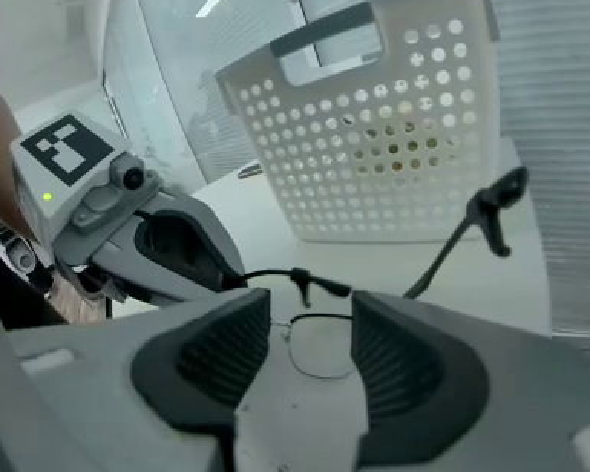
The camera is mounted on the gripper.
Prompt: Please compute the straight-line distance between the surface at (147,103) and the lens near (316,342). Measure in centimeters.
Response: 209.2 centimeters

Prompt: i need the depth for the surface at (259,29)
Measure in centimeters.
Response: 51.8 centimeters

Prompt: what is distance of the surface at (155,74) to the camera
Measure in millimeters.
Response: 1145 millimeters

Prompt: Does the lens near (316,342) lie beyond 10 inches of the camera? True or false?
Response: false

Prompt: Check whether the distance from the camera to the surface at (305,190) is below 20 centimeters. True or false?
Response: false

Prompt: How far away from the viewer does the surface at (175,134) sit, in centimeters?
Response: 141.8 centimeters

